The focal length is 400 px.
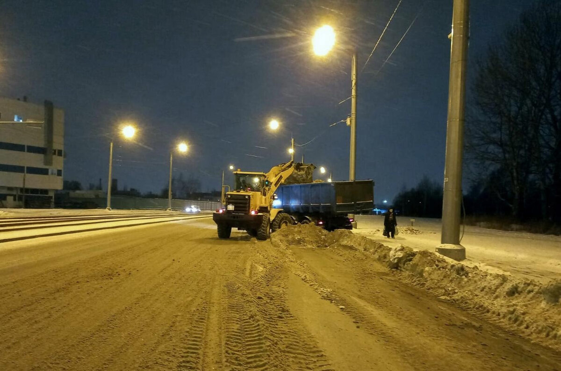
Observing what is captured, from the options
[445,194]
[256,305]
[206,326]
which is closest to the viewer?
[206,326]

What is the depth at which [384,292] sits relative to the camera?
27.1 feet

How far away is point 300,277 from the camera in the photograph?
9.70 meters

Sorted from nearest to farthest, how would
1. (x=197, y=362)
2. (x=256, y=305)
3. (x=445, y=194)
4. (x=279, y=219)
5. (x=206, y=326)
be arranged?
1. (x=197, y=362)
2. (x=206, y=326)
3. (x=256, y=305)
4. (x=445, y=194)
5. (x=279, y=219)

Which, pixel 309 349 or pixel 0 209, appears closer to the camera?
pixel 309 349

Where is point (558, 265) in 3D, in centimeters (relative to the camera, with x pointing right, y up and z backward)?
(808, -232, -1163)

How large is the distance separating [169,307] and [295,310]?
6.81 ft

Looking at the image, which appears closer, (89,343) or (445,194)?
(89,343)

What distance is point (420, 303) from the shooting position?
7.46 meters

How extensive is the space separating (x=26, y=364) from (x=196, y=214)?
5695 centimetres

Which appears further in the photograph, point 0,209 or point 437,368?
point 0,209

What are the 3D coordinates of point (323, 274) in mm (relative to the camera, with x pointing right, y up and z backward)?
(1107, -2268, -10242)

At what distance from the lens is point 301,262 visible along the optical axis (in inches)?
472

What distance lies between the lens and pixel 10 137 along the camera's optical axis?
7319 cm

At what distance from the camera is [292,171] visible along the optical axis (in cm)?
2305

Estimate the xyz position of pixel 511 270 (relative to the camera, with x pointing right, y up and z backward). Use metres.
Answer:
(5.73, -2.10, -9.92)

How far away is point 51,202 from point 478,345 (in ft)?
284

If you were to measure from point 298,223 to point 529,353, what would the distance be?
692 inches

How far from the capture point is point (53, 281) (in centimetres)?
836

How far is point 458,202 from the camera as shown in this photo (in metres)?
10.8

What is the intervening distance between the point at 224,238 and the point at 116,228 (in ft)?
26.7

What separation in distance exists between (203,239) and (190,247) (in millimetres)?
3021

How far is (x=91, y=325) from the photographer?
5.62 metres
